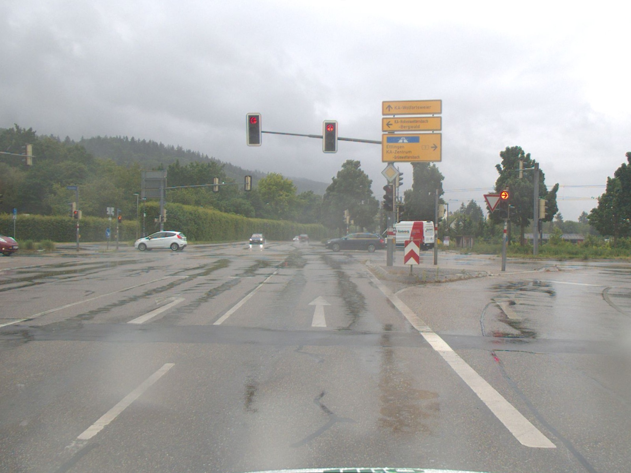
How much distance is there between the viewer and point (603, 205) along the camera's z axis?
237ft

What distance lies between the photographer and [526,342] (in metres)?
9.03

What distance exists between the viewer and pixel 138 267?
2536 cm

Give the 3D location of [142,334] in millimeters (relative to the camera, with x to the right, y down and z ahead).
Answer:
(-2493, 1347, 9320)

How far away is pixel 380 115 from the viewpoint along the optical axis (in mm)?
27738

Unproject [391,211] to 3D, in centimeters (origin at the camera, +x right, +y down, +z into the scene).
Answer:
(247, -78, 2071)

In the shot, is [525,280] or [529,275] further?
[529,275]

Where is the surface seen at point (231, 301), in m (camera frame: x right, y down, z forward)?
(-1.78, 1.32, 13.62)

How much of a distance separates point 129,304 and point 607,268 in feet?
80.7

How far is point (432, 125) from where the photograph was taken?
27.4 m

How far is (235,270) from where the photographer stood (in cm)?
2350

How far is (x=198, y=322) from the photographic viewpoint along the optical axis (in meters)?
10.4

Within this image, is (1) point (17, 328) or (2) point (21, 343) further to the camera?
(1) point (17, 328)

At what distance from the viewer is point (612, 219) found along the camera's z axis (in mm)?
71335

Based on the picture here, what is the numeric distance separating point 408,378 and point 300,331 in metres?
19.1

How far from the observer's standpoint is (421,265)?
67.8ft

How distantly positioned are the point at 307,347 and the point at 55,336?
11.9ft

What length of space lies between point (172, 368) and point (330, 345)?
234 centimetres

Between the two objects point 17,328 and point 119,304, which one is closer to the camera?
point 17,328

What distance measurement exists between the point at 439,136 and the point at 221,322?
18948 millimetres

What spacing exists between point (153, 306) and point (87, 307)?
48.0 inches

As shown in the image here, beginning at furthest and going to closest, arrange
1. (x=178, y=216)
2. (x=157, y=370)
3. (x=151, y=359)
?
(x=178, y=216) > (x=151, y=359) > (x=157, y=370)

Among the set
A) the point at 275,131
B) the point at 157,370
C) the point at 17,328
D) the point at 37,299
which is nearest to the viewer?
the point at 157,370
